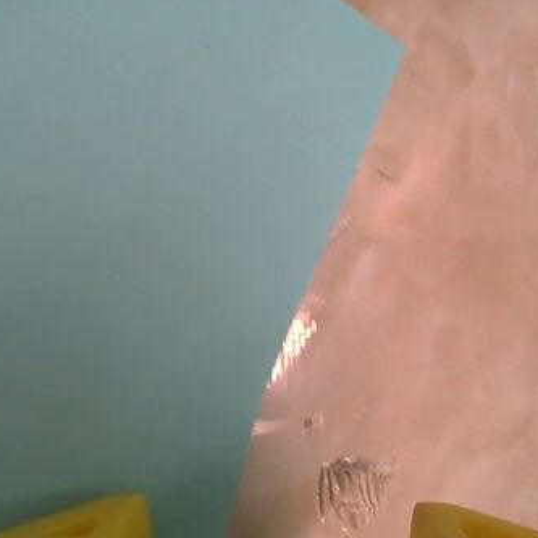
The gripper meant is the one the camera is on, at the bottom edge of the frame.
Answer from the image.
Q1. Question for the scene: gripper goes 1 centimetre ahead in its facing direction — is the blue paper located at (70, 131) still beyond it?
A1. Yes.

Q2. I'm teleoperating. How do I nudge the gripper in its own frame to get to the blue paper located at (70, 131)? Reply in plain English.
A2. In the end effector's own frame, reaching the blue paper located at (70, 131) takes a move of 31 millimetres to the left, 53 millimetres up and 24 millimetres forward.

